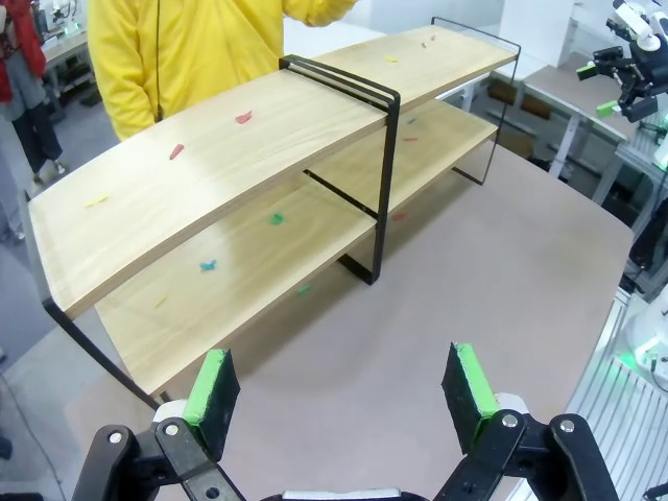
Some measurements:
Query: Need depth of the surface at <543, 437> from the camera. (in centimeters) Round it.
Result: 8 cm
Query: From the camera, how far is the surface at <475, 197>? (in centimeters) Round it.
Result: 96 cm
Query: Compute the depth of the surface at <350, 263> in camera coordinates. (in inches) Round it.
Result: 30 in
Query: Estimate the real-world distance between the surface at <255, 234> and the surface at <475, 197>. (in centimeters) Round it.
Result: 65 cm
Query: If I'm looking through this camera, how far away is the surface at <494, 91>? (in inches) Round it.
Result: 68 in
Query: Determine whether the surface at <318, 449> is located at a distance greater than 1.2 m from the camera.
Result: no
